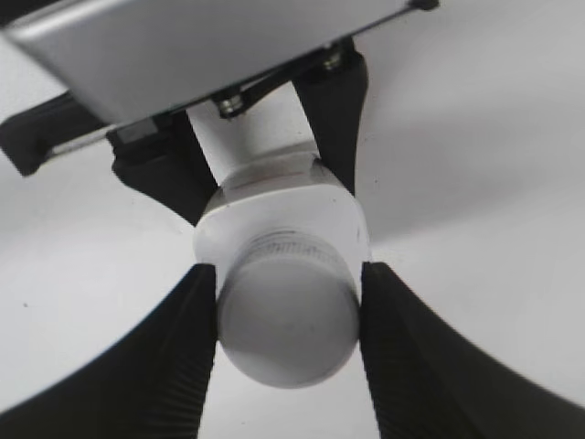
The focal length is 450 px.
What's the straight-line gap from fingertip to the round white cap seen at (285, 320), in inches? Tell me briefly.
Approximately 0.3 in.

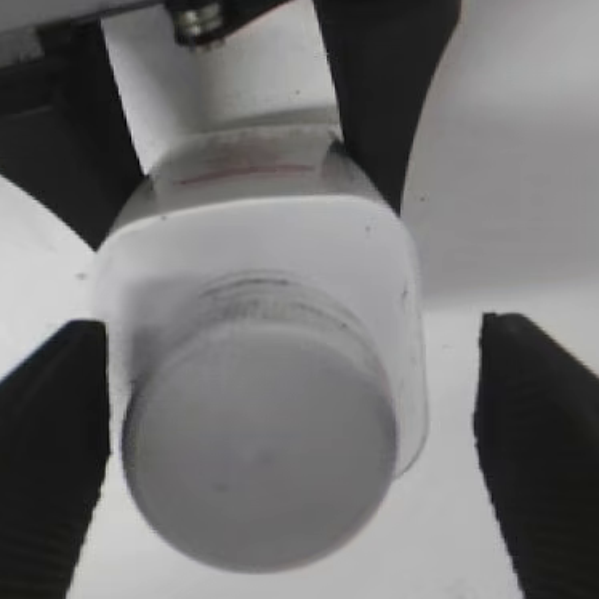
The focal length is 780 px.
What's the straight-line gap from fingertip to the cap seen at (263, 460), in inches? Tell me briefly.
Approximately 0.7 in.

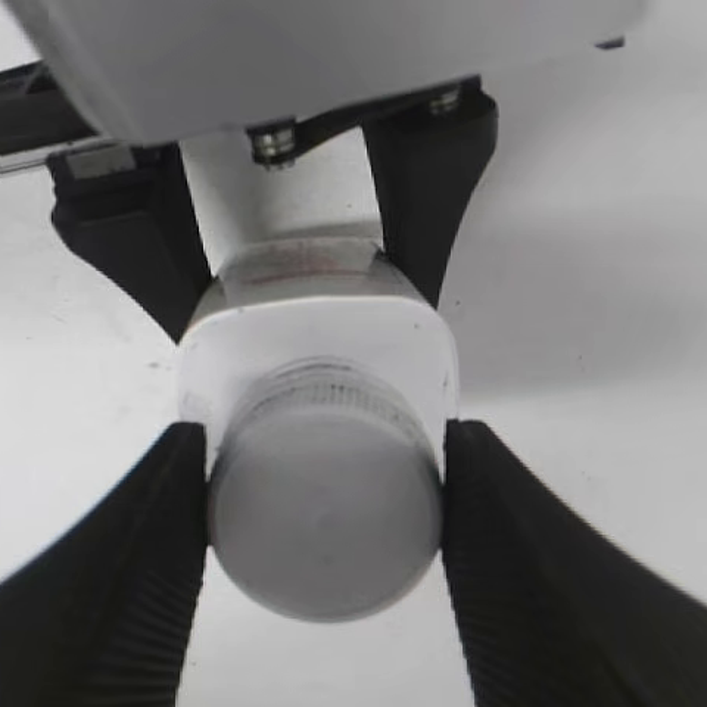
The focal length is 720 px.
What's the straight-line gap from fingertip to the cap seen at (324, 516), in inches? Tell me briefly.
Approximately 0.4 in.

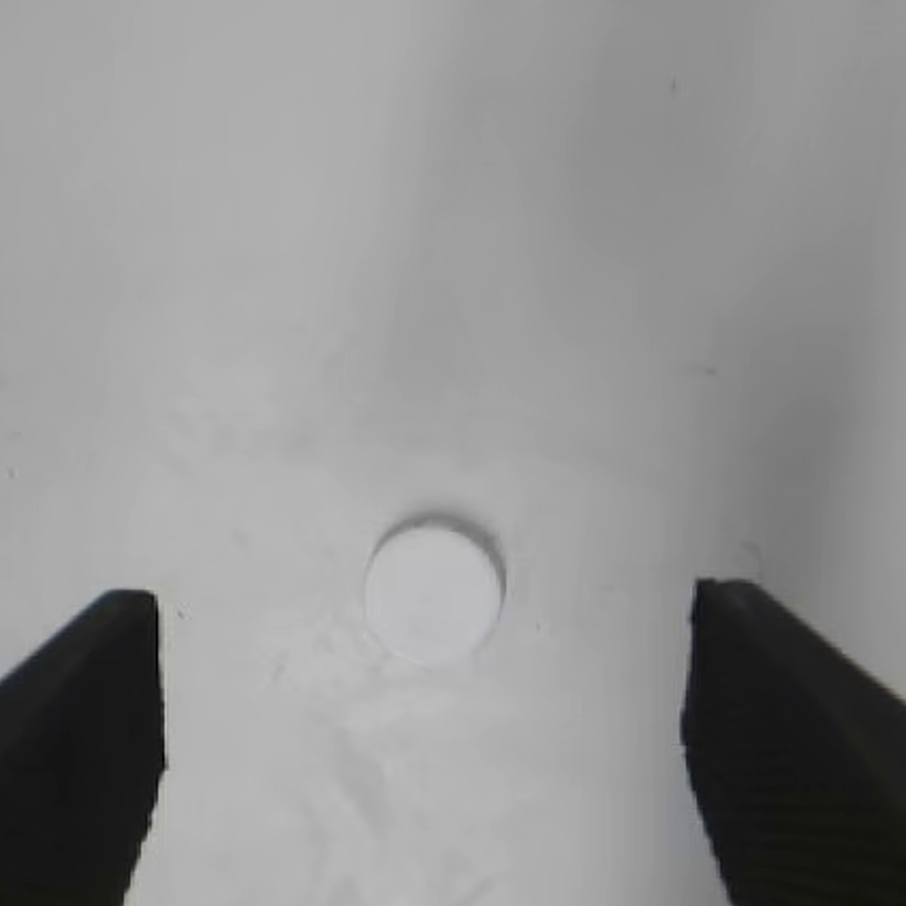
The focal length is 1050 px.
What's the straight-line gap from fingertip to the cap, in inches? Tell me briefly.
Approximately 7.0 in.

